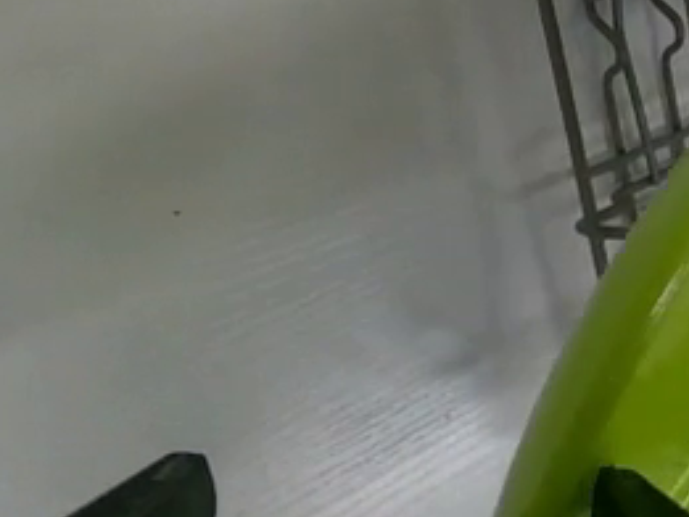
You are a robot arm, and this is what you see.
Along the camera's viewing axis, pixel (312,481) is three hundred twenty-three millimetres out.
Looking at pixel (510,254) and pixel (291,22), the one further back is pixel (510,254).
Pixel (394,117) has a depth from the camera of three hundred twenty-six millimetres.
